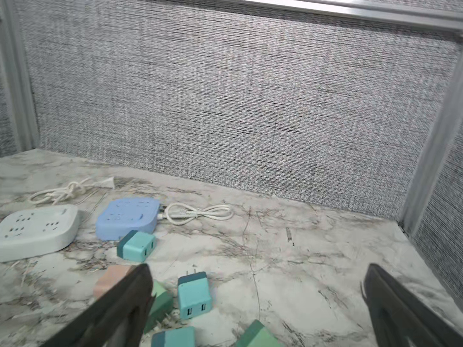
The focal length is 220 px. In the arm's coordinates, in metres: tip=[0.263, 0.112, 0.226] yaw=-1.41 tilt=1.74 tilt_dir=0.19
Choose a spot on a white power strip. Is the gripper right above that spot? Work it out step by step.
White power strip: at (35, 231)
Where the gripper would land: below the picture
Error right in the picture ≈ -0.332 m
Error up in the picture ≈ 0.222 m
Picture right, in the arm's axes = (cos(yaw), sin(yaw)) = (cos(-1.41), sin(-1.41)) = (0.160, -0.987)
Picture up, in the arm's axes = (-sin(yaw), cos(yaw)) = (0.987, 0.160)
Move = error right × picture right + error up × picture up = -0.332 × (0.160, -0.987) + 0.222 × (0.987, 0.160) = (0.166, 0.363) m
Target = tip + move = (0.263, 0.112) + (0.166, 0.363) = (0.429, 0.475) m
Length of the move = √(0.166² + 0.363²) = 0.399 m
Lined up (within 0.02 m)? 0.399 ≥ 0.02, so no
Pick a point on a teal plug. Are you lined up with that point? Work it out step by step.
Teal plug: at (193, 285)
Where the gripper would land: below the picture
Error right in the picture ≈ -0.065 m
Error up in the picture ≈ 0.164 m
Picture right, in the arm's axes = (cos(yaw), sin(yaw)) = (cos(-1.41), sin(-1.41)) = (0.160, -0.987)
Picture up, in the arm's axes = (-sin(yaw), cos(yaw)) = (0.987, 0.160)
Move = error right × picture right + error up × picture up = -0.065 × (0.160, -0.987) + 0.164 × (0.987, 0.160) = (0.151, 0.090) m
Target = tip + move = (0.263, 0.112) + (0.151, 0.090) = (0.414, 0.202) m
Length of the move = √(0.151² + 0.090²) = 0.176 m
Lined up (within 0.02 m)? 0.176 ≥ 0.02, so no
